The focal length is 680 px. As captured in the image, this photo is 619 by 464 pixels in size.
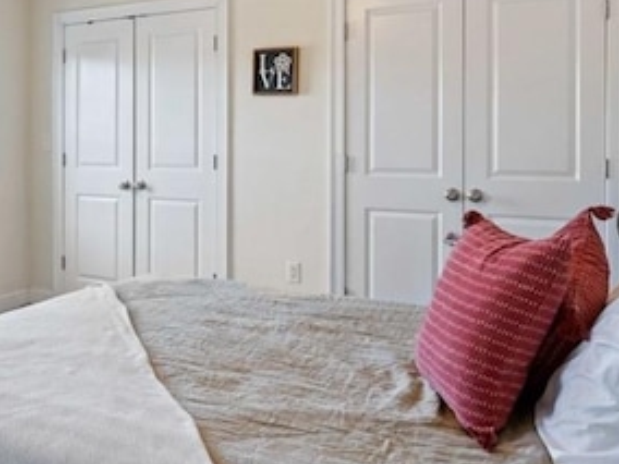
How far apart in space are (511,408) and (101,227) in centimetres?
360

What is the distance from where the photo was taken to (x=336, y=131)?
3.92 meters

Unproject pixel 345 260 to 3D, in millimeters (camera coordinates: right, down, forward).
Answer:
(178, 145, 3985)

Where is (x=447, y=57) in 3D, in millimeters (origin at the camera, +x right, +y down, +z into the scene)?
(702, -918, 3680)

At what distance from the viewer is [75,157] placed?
4589 mm

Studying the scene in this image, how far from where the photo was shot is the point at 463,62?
144 inches

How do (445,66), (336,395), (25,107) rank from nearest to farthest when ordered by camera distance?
(336,395) → (445,66) → (25,107)

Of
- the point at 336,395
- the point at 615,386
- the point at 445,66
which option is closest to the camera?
the point at 615,386

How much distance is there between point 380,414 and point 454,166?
2398 millimetres

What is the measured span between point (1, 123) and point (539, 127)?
3342 millimetres

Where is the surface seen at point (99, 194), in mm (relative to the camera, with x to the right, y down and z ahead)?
(-1455, -249, 4563)

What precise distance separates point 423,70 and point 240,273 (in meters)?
1.61

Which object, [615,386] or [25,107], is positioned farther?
[25,107]

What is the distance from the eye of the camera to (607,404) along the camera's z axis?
1.34m

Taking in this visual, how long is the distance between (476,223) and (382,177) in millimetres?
1925

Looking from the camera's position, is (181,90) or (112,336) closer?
(112,336)

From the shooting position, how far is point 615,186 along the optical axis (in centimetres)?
351

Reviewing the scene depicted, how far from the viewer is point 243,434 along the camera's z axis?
137 cm

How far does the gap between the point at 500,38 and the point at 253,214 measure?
1665mm

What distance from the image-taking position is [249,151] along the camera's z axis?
13.6 ft

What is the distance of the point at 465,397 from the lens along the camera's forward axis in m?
1.50

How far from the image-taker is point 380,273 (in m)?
3.94

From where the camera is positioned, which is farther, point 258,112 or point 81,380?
point 258,112
